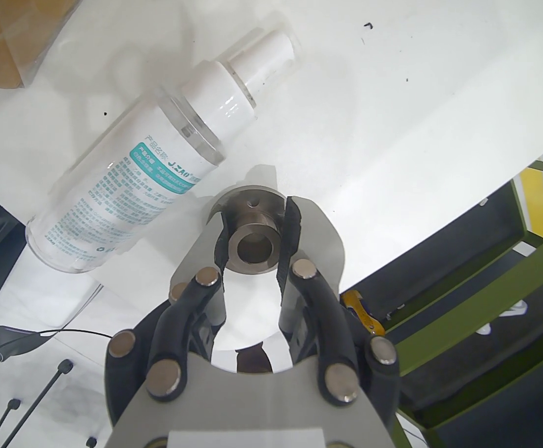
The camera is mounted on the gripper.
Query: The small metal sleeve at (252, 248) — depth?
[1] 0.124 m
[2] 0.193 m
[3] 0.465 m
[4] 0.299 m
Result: 1
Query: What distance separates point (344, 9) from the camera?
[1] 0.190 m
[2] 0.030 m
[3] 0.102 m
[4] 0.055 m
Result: 3
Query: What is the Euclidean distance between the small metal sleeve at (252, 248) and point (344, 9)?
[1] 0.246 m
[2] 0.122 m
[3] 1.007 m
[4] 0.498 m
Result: 2
